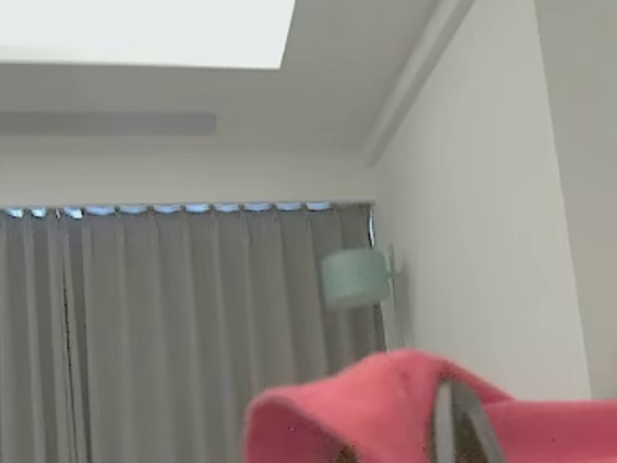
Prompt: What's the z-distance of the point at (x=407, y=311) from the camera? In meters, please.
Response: Approximately 3.43 m.

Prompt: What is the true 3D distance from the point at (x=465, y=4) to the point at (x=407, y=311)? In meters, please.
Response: Approximately 1.35 m.

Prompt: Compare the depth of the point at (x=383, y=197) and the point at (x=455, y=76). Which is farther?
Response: The point at (x=383, y=197).

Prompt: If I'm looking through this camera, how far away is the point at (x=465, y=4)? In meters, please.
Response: Approximately 2.65 m.

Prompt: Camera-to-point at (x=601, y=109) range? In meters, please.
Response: Approximately 2.12 m.

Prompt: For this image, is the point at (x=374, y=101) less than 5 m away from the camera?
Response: Yes.

